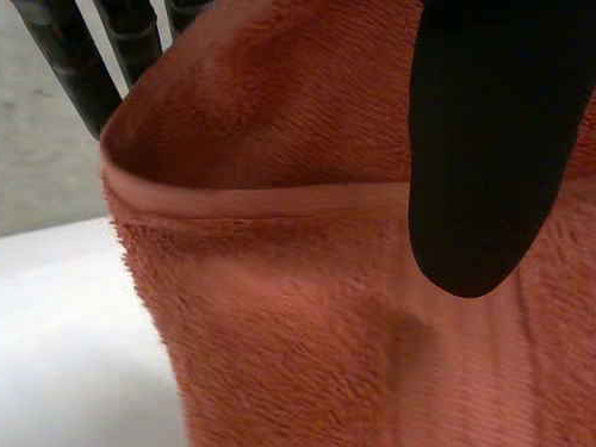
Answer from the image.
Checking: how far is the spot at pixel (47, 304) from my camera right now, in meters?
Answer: 0.354 meters.
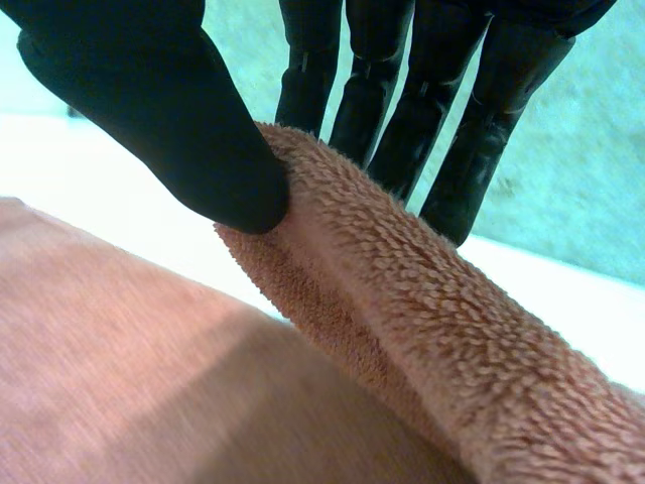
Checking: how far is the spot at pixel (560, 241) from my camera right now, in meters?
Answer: 0.489 meters.
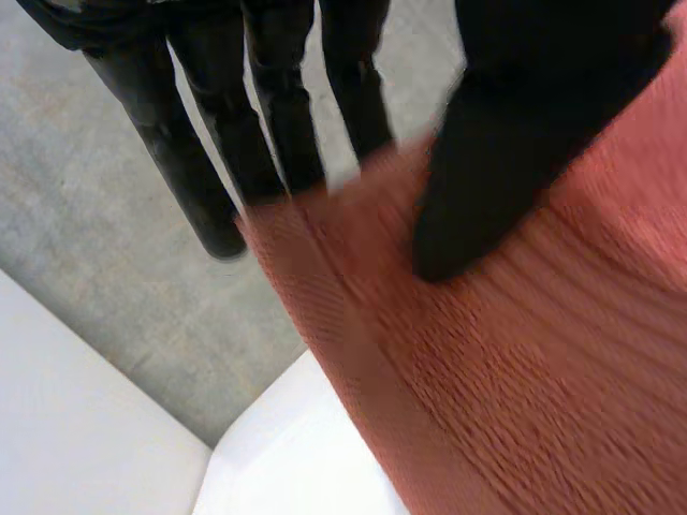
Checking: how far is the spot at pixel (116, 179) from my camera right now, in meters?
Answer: 0.490 meters.
